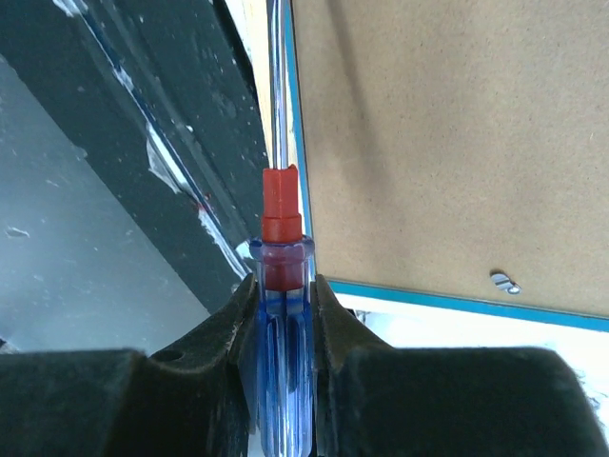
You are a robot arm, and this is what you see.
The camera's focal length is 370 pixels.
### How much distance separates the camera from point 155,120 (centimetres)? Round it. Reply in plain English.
Point 155,120 lies at roughly 19 cm from the camera.

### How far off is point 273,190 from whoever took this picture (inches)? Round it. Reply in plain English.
The camera is separated from point 273,190 by 4 in.

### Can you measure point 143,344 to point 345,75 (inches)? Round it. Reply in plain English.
Measured point to point, point 143,344 and point 345,75 are 15 in apart.

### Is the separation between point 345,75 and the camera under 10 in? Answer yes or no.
yes

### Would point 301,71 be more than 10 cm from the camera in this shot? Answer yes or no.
yes

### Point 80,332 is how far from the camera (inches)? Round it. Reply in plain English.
The distance between the lens and point 80,332 is 17 in.

